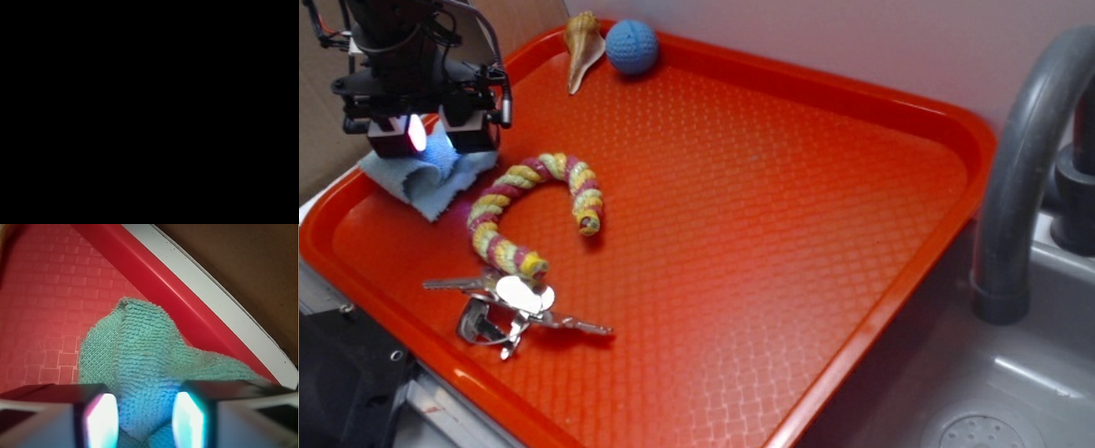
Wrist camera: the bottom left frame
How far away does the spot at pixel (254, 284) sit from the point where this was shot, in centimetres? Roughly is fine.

11 cm

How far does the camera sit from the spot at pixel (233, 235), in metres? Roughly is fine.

0.10 m

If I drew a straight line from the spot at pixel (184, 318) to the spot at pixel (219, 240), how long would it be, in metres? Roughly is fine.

0.07 m

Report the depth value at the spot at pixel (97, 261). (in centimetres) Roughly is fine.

10 cm

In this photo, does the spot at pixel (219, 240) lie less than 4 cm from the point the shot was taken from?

no

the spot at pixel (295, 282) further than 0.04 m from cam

yes

